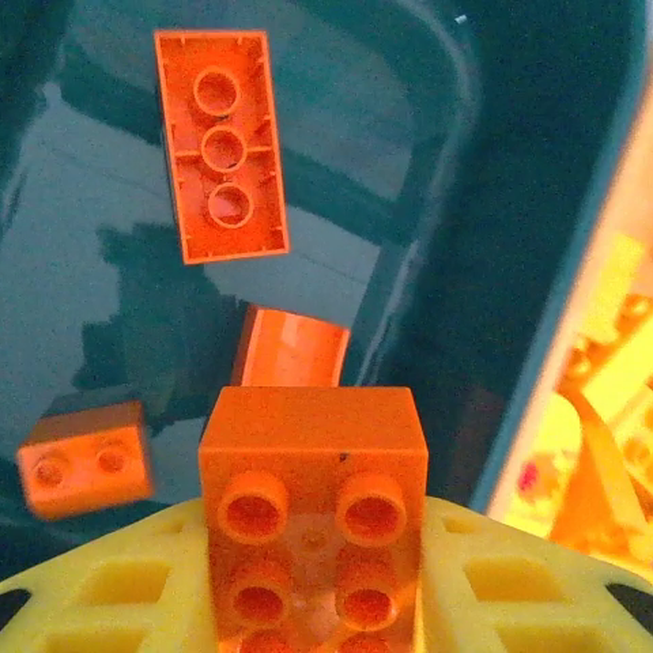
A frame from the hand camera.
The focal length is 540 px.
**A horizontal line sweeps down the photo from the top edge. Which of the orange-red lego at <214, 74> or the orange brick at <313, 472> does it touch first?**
the orange-red lego

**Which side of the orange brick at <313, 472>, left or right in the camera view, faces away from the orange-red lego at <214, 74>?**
right

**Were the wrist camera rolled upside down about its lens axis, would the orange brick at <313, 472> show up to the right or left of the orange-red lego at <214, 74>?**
left

